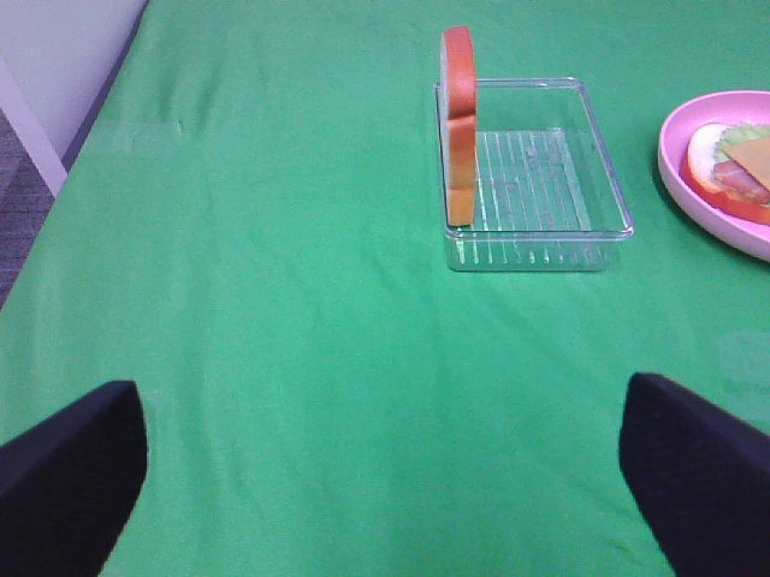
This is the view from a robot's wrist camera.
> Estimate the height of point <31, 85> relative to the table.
2.2 inches.
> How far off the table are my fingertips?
9.7 inches.
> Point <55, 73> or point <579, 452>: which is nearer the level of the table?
Point <579, 452>.
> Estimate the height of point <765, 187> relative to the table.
1.4 inches.
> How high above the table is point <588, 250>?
0.9 inches.
